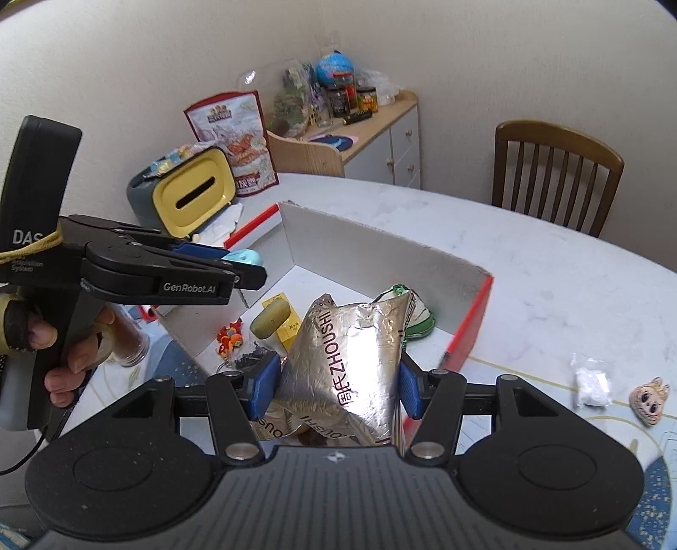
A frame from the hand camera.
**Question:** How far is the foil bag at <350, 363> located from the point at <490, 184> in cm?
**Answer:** 119.0 cm

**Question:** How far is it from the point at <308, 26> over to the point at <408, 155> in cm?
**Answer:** 60.8 cm

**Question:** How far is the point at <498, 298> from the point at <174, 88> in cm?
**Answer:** 77.7 cm

